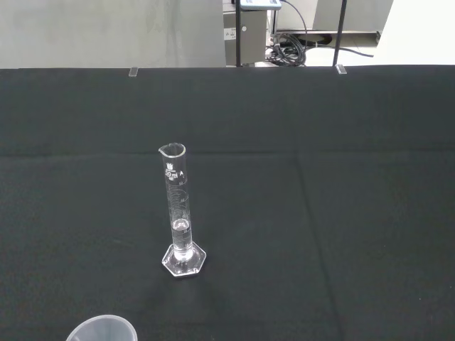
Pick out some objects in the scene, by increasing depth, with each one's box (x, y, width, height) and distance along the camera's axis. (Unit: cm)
glass graduated cylinder: [159, 143, 47, 134]; 59.6 cm
gray metal box: [223, 0, 44, 65]; 211.2 cm

